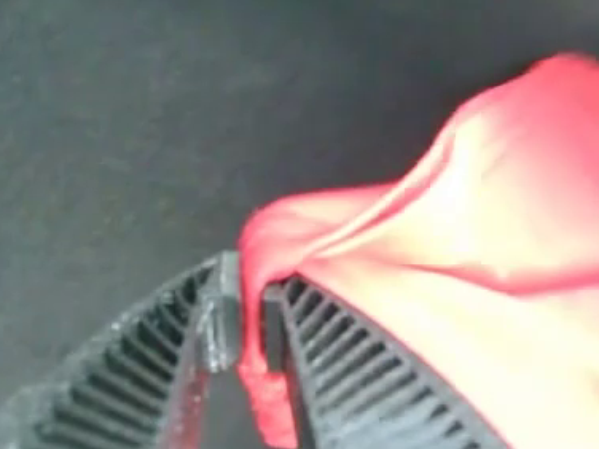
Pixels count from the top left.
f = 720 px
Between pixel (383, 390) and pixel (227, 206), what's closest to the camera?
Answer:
pixel (383, 390)
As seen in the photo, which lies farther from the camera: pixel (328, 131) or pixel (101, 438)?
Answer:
pixel (328, 131)
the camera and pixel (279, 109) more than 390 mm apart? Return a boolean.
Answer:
False
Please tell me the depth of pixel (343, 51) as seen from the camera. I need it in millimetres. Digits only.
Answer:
301
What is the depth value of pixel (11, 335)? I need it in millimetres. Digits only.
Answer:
300
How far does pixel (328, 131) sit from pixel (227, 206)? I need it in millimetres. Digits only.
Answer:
53
